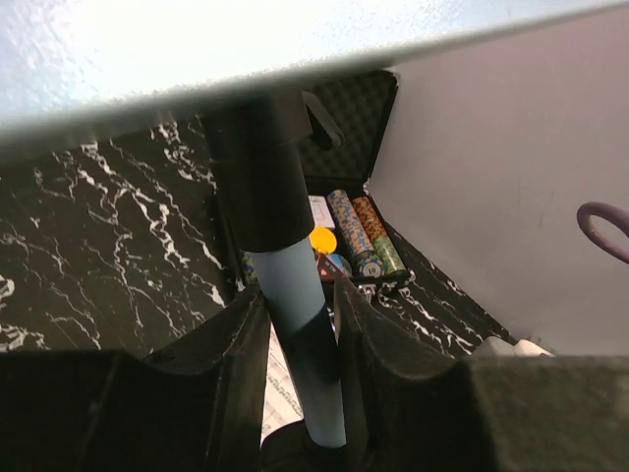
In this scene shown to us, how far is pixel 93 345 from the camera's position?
41.5 centimetres

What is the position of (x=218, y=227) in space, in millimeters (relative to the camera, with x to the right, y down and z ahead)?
(-135, -18, 588)

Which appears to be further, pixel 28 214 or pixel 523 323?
pixel 523 323

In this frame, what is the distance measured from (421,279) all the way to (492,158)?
235mm

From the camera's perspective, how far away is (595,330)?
0.61 m

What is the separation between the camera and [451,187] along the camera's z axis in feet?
2.20

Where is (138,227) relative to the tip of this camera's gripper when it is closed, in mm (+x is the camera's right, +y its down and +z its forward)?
(-233, -34, 384)

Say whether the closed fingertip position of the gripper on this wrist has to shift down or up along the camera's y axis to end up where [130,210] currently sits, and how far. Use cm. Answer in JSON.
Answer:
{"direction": "up", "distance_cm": 5.9}

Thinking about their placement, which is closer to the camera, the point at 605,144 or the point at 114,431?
the point at 114,431

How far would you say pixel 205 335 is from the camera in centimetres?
8.6

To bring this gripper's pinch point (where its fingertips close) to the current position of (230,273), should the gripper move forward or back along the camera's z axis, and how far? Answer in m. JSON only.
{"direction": "forward", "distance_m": 0.391}

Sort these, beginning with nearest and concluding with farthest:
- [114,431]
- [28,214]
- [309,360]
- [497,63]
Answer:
[114,431] → [309,360] → [28,214] → [497,63]

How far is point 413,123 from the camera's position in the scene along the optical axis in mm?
673

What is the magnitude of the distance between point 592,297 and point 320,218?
1.456 ft

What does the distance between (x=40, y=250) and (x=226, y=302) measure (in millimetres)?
232

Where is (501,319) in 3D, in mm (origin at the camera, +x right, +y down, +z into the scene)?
(357, 147, 702)

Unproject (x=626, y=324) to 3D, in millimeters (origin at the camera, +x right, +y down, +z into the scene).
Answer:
(487, 131, 580)

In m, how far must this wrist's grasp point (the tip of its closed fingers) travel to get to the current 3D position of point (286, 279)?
0.04

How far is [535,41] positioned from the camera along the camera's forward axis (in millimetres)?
517

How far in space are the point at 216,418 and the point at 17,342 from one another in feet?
1.46

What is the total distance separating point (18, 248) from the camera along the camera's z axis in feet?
1.48

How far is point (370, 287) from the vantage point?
1.905 ft

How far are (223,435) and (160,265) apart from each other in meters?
0.48

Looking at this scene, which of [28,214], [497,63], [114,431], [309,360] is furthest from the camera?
[497,63]

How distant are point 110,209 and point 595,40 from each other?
67.0 centimetres

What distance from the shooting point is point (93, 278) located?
1.520 ft

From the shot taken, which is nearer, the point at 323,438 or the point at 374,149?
the point at 323,438
